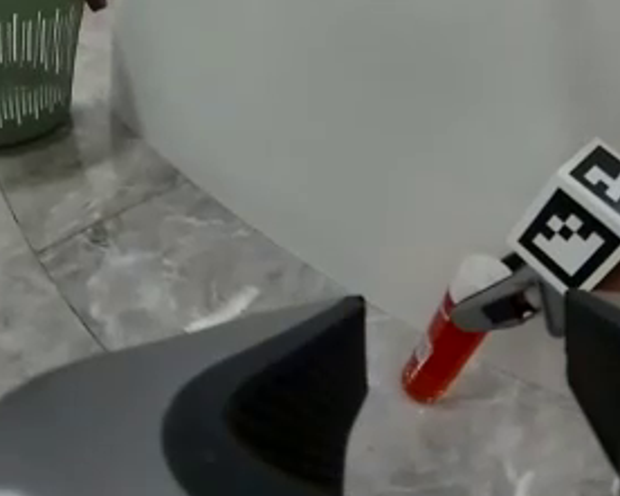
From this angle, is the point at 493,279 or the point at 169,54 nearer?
the point at 493,279

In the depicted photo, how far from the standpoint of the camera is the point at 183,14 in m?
0.485

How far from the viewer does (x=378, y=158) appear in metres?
0.386

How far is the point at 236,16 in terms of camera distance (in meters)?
0.417

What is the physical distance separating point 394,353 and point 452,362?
0.420 ft

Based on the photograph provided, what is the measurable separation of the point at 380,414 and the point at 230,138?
0.430 m

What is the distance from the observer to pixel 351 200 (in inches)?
17.52

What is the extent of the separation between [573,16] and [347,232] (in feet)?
1.255

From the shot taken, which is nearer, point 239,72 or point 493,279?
point 493,279

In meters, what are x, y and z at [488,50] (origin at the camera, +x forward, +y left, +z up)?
(0.246, -0.156, 0.181)

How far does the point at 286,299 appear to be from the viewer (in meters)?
0.517

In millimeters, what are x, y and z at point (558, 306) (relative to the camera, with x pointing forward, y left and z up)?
(201, -164, -53)

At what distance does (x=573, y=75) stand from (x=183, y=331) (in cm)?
52.0

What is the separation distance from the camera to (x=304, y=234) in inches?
21.05

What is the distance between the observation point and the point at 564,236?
6.57 inches

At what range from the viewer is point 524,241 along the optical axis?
191mm

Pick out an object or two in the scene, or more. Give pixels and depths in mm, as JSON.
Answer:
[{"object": "single bottle", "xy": [443, 342], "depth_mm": 337}]

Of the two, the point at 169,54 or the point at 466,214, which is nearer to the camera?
the point at 466,214
